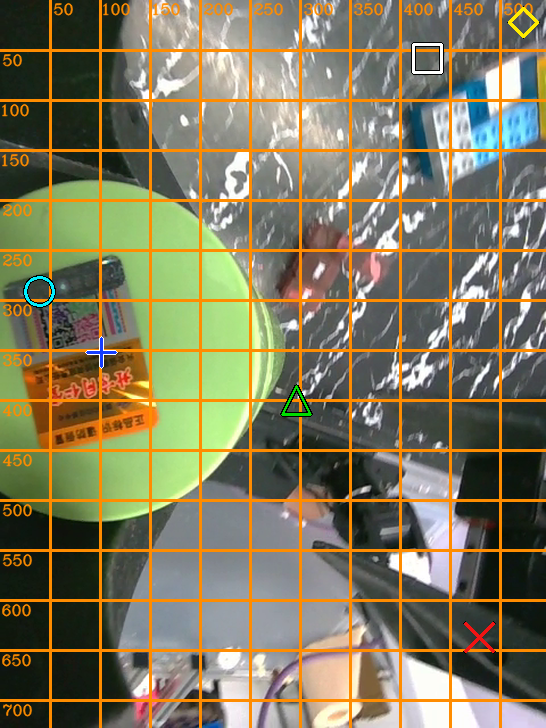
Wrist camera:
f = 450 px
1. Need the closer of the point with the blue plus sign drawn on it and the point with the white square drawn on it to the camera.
The point with the blue plus sign drawn on it, it seems.
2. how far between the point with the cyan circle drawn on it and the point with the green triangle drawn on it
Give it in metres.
About 0.484 meters, straight-line.
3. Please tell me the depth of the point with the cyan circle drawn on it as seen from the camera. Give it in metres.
About 0.063 meters from the camera.
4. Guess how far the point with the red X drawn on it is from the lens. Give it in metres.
About 0.172 meters.
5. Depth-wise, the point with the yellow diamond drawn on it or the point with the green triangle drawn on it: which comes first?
I'd say the point with the yellow diamond drawn on it.
